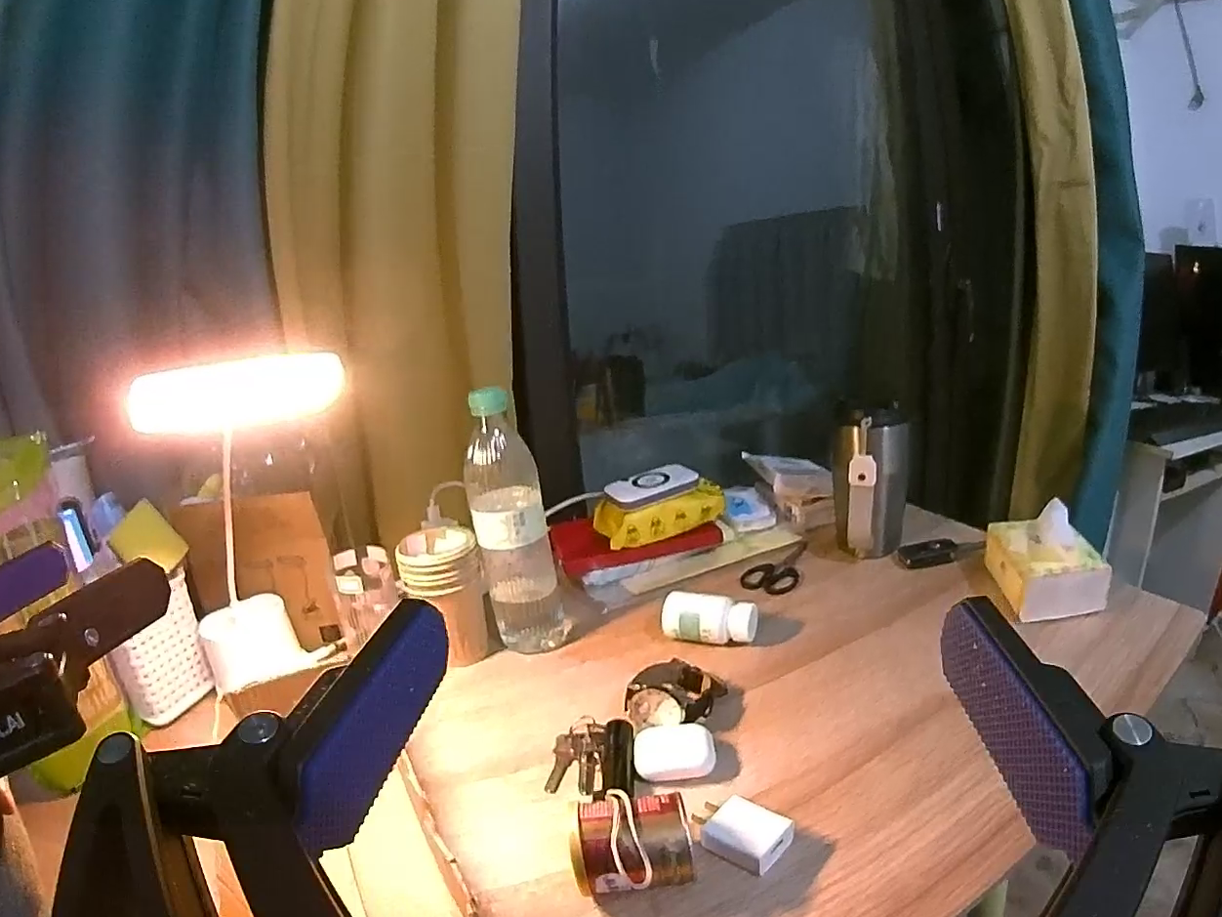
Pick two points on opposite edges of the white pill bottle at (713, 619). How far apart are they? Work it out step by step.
True span ≈ 8.5 cm
Edges: (660, 613), (759, 625)
Span in pixels = √((759 - 660)² + (625 - 613)²) = 100 px
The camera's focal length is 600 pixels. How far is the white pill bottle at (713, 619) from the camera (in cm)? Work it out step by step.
Distance from the camera = focal length · true span / span in pixels = 600 · 8.5 / 100 = 51.0 cm
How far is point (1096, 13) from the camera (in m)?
0.82
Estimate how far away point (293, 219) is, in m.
0.47
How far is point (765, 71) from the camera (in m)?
0.91
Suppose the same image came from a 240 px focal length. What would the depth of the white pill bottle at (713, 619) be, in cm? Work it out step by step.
Distance from the camera = focal length · true span / span in pixels = 240 · 8.5 / 100 = 20.4 cm
